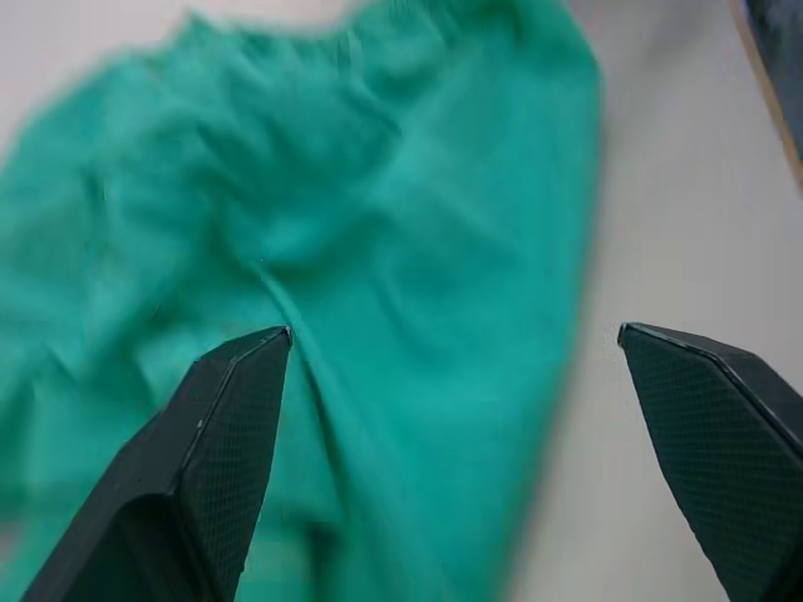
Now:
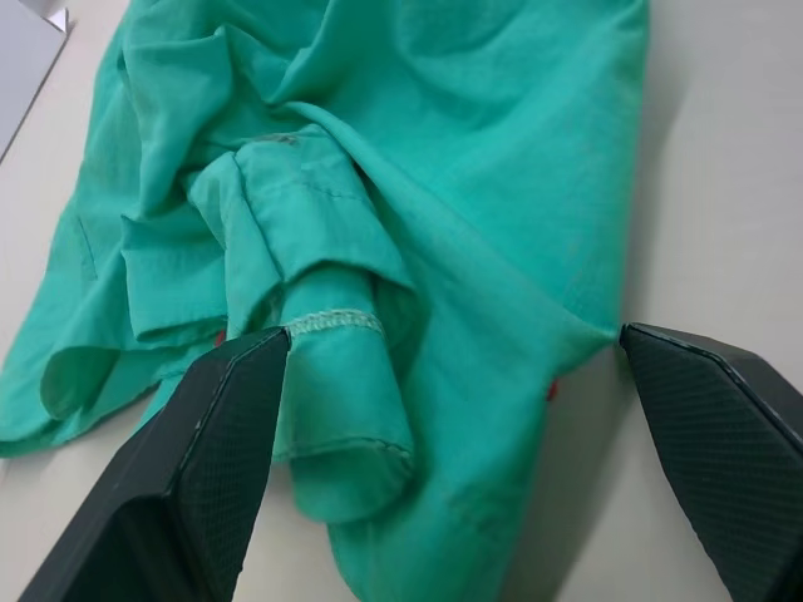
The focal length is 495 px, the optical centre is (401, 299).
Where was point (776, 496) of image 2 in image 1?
on the gripper
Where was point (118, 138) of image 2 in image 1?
[85, 247]
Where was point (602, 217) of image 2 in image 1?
[521, 473]
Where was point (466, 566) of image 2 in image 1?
out of view
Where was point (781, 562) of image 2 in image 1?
on the gripper
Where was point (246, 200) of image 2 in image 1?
hidden
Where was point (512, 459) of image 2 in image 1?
out of view
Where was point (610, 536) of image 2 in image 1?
out of view
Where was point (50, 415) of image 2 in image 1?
out of view
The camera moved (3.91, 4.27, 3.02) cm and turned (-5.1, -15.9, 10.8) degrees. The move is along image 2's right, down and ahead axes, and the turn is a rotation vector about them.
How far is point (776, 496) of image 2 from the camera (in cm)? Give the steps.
In image 1: it moves with the camera, so can't triangulate
Depth ≈ 6.1 cm
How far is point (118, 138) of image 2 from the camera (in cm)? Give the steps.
In image 1: (85, 247)
Lens distortion: small
With the camera's turn undone = (85, 247) rotated by (5.1, 15.9, -10.8) degrees = (243, 253)
Disparity in x = 243 - 118 = 125 px
Pixels from centre = 243 - 401 = -158 px
Depth = (focal length * move right - pixels from centre * move ahead) / disparity = (495 * 3.91 - (-158) * 3.02) / 125 = (1935.45 - (-477.16)) / 125 = 2412.61 / 125 = 19.3 cm
